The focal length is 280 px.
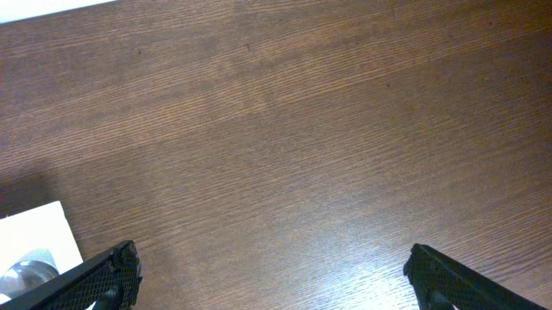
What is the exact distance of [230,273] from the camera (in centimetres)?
28.6

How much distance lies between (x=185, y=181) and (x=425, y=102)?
0.946ft

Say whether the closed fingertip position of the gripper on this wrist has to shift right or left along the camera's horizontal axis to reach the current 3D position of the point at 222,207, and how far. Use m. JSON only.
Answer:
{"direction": "left", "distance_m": 0.052}

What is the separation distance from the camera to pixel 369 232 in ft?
1.02

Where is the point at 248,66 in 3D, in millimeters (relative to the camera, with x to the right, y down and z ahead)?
(-27, -94, 303)

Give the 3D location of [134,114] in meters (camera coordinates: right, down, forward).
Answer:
(-0.141, -0.039, 0.282)

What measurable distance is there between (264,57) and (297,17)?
0.201ft

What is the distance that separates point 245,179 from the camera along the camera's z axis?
0.29 meters

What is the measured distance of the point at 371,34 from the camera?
327 millimetres

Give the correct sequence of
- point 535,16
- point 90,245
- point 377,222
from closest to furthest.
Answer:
point 90,245, point 377,222, point 535,16

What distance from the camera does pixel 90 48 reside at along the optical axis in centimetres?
28.0

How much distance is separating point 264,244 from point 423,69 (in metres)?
0.28

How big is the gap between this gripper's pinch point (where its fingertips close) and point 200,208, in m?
0.21

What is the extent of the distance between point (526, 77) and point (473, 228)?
0.677ft

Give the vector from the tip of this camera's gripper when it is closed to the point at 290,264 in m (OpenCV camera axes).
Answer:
(0.018, 0.083, 0.200)

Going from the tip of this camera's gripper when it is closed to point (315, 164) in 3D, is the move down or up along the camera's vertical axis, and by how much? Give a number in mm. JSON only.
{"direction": "up", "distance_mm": 23}

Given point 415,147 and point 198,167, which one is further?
point 415,147

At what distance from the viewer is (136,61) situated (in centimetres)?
28.6

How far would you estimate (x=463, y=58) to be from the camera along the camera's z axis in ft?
1.12

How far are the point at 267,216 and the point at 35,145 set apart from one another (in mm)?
237

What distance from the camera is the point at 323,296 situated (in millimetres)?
298

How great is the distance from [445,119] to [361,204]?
14.8cm

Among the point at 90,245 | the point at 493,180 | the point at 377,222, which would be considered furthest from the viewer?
the point at 493,180

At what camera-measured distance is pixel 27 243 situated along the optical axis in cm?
22.0

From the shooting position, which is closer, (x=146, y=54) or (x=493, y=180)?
(x=146, y=54)

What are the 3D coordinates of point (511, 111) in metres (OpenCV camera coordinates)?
(0.299, -0.053, 0.347)
